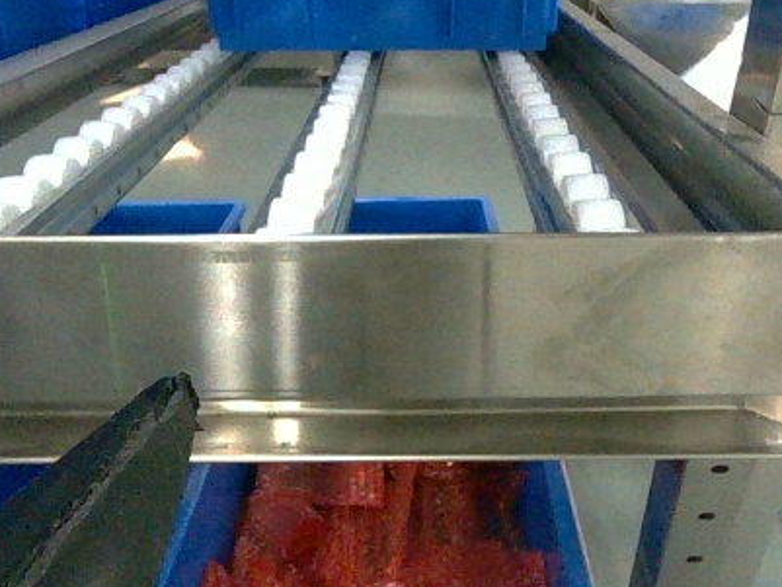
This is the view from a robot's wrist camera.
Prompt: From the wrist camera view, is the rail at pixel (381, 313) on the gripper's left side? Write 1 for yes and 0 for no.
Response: 1

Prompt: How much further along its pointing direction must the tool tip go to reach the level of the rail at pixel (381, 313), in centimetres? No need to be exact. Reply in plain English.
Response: The forward offset of the rail at pixel (381, 313) from the gripper's fingertips along the gripper's pointing direction is 15 centimetres.

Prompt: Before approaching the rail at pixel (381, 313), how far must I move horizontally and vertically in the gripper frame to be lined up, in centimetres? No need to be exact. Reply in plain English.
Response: To center the rail at pixel (381, 313) on the tool axis, the gripper moves 3 centimetres left and 10 centimetres down.

